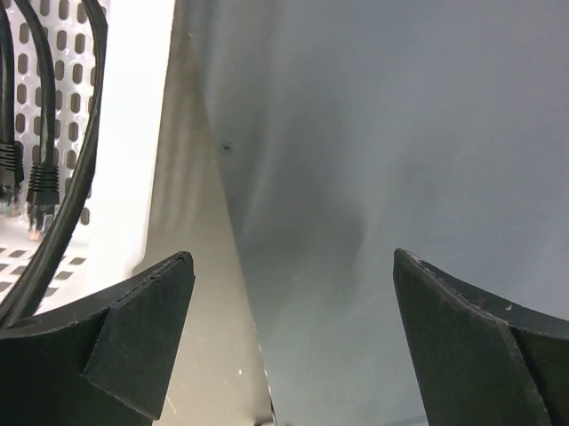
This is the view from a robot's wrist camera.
- From this vantage point, how far off is pixel (308, 209)?
- The depth is 17.3 centimeters.
- Compared with pixel (407, 280), is pixel (26, 99) farther from the camera? Write 1 for yes and 0 for no.
- 1
- Am I right that pixel (457, 167) is closer to the camera than pixel (24, 387), or not? Write 1 for yes and 0 for no.
- 0
- how far away is pixel (137, 383) from the camera in this shot
- The camera is 9.8 centimeters from pixel (137, 383).
- Would you say pixel (485, 197) lies more than 10 centimeters from where the camera is? Write 1 for yes and 0 for no.
- 1
- So how far is pixel (137, 383) from pixel (24, 387)?
- approx 4.3 centimeters
- how far between pixel (407, 280) and pixel (308, 209)
- Around 6.2 centimeters, point to point.
